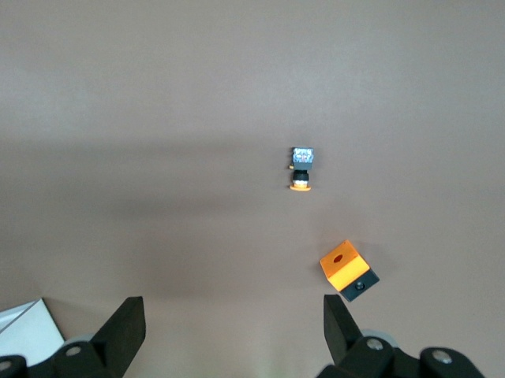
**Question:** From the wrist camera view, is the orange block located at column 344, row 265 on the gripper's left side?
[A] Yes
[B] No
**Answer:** B

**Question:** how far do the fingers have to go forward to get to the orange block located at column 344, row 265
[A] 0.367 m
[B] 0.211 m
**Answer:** A

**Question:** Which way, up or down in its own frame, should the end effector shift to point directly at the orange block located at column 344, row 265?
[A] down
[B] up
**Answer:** A

